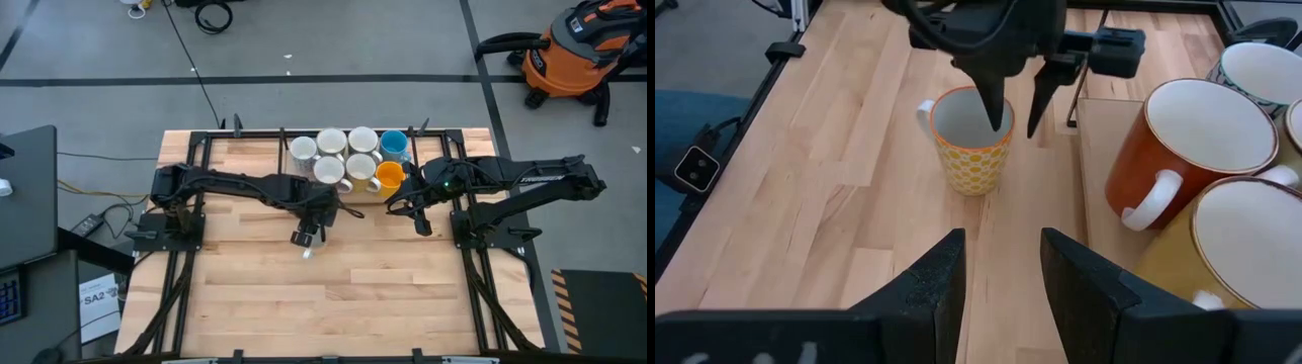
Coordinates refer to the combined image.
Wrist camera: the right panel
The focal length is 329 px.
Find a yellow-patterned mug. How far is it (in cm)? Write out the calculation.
Location: (973, 163)
Edge pixels: (939, 154), (1014, 121)
Size in pixels = √((1014 - 939)² + (154 - 121)²) = 82 px
Physical size ≈ 8.3 cm
Distance from the camera = focal length × physical size / size in pixels = 329 × 8.3 / 82 = 33.3 cm
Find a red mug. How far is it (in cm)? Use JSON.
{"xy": [1186, 152], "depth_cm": 23.1}
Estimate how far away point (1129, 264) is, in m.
0.309
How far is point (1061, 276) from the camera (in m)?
0.087
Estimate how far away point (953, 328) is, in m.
0.081
